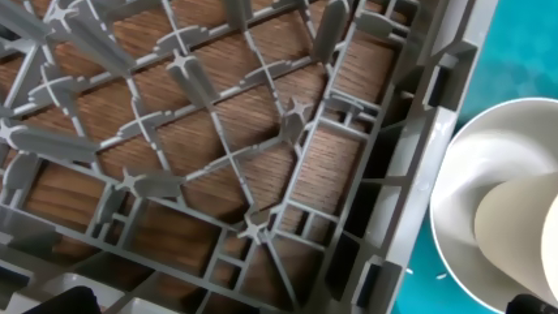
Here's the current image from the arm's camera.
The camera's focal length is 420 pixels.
**Give me the direct distance from the spot at 423,267 to the grey bowl at 473,226. Use cm. Digits only.**
4.1

**What distance separates the spot at 193,125 from the camera in cm? Digits only.**
26.3

**the spot at 471,136 vs the spot at 440,64, which is further away**
spot at 471,136

**Is distance camera to the spot at 423,267 smaller than 13 cm?**
no

